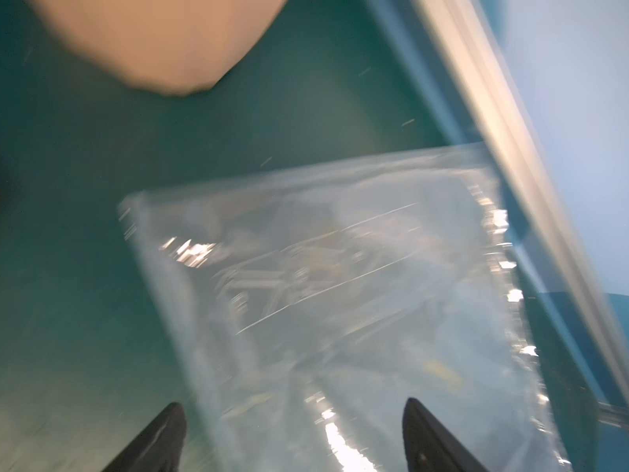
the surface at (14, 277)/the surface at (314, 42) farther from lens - the surface at (314, 42)
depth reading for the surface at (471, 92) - 324 mm
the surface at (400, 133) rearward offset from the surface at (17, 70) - 186 mm
